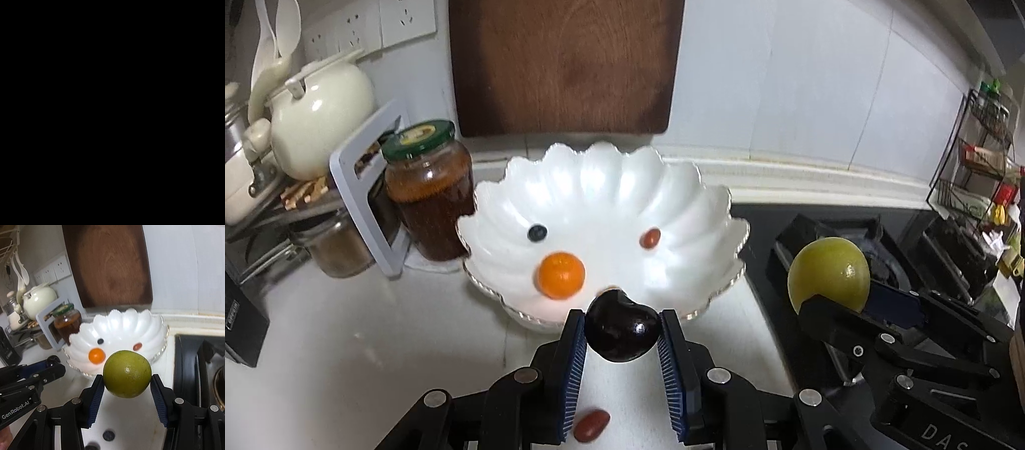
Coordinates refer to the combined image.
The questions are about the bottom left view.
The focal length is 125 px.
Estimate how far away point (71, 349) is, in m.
0.32
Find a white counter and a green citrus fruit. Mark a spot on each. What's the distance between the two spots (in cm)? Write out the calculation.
White counter: pixel (125, 418), depth ≈ 20.9 cm
Green citrus fruit: pixel (127, 374), depth ≈ 10.5 cm
Difference in the image plane ≈ 11.9 cm
Depth difference = 20.9 - 10.5 = 10.4 cm
Distance = √(difference in the image plane² + depth difference²) = √(11.9² + 10.4²) = 15.8 cm
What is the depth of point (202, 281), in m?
0.29
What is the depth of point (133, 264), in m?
0.30
